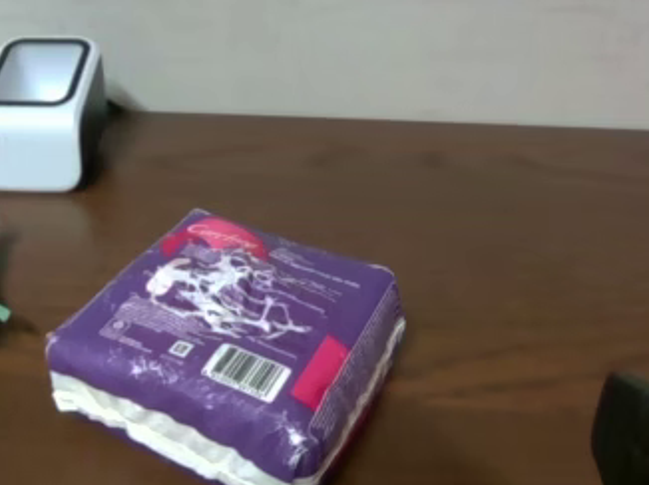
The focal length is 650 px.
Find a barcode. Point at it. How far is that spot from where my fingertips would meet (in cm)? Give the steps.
Where the fingertips would meet: at (255, 443), depth ≈ 9.5 cm
Barcode: at (237, 368), depth ≈ 25.3 cm
Forward = object depth - fingertip depth = 25.3 - 9.5 = 15.8 cm
Right of the fingertips ≈ -0.7 cm
Down from the fingertips ≈ 2.9 cm
Total distance = √(forward² + right² + down²) = √(15.8² + (-0.7)² + 2.9²) = 16.1 cm
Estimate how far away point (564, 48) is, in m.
0.553
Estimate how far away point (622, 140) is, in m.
0.565
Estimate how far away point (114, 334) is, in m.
0.275
